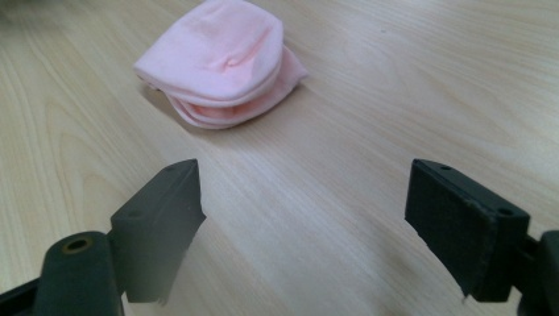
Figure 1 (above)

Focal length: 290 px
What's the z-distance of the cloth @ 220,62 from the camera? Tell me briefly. Looks like 7 inches.
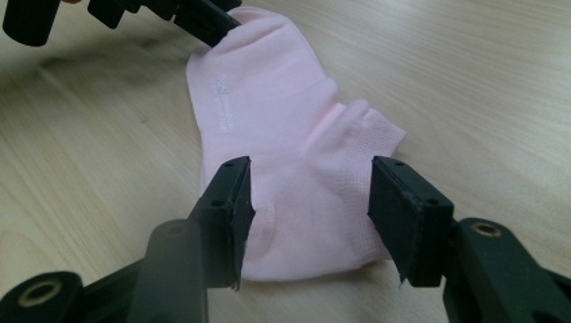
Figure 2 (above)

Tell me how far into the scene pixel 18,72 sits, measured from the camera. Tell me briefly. About 8 inches from the camera.
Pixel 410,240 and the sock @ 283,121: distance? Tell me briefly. Approximately 4 inches.
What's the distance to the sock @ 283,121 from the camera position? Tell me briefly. I'd estimate 6 inches.
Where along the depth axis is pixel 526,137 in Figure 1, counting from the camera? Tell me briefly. Its depth is about 6 inches.
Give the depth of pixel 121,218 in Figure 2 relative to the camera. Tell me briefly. 5 inches from the camera.
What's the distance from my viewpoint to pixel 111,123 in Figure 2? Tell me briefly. Looks like 7 inches.
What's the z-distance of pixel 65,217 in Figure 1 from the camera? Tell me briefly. Pixel 65,217 in Figure 1 sits about 6 inches away.
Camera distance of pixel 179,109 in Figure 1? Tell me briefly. Looks like 6 inches.
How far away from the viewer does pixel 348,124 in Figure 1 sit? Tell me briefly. Maybe 6 inches.
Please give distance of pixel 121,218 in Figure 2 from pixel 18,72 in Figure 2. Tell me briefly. 7 inches or so.
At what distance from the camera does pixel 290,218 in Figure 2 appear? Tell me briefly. Approximately 4 inches.
